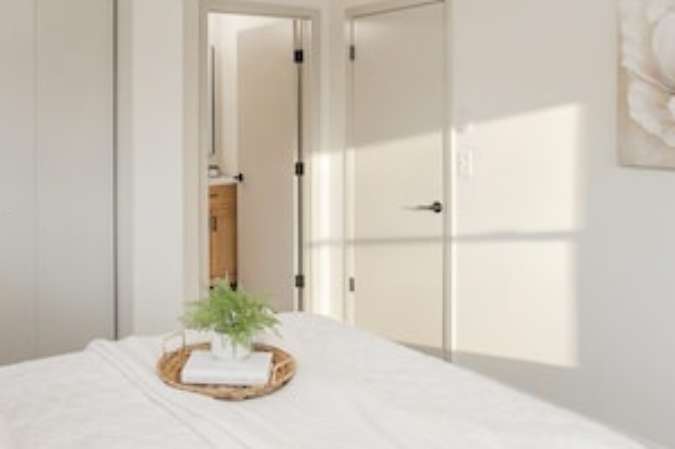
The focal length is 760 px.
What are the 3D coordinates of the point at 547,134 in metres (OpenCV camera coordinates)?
(0.98, -0.44, 3.64)

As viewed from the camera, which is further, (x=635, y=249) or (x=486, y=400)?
(x=635, y=249)

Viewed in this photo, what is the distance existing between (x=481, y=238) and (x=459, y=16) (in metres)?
1.17

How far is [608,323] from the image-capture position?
3521 millimetres

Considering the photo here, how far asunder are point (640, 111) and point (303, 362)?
6.01 feet

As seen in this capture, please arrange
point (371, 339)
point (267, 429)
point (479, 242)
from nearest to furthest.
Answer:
point (267, 429) < point (371, 339) < point (479, 242)

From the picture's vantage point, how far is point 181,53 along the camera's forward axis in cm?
373

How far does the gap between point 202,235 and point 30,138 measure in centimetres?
130

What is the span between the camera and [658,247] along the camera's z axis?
330cm

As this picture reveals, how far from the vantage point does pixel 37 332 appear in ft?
11.7

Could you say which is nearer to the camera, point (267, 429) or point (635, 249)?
point (267, 429)

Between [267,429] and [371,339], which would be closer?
[267,429]

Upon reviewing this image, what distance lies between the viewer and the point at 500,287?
156 inches

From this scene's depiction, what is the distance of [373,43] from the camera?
457 centimetres

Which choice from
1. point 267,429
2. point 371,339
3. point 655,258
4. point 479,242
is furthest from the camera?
point 479,242

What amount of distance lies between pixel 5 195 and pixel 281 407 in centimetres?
204

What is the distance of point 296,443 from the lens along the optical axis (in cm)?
183

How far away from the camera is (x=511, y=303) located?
392cm

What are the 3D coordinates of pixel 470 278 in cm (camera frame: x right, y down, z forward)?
(68, 27, 412)

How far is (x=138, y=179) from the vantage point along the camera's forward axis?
368 centimetres

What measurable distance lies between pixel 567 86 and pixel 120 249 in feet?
7.49

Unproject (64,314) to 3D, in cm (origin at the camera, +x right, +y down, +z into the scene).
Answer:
(-133, 43, 364)

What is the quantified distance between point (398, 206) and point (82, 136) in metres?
1.90
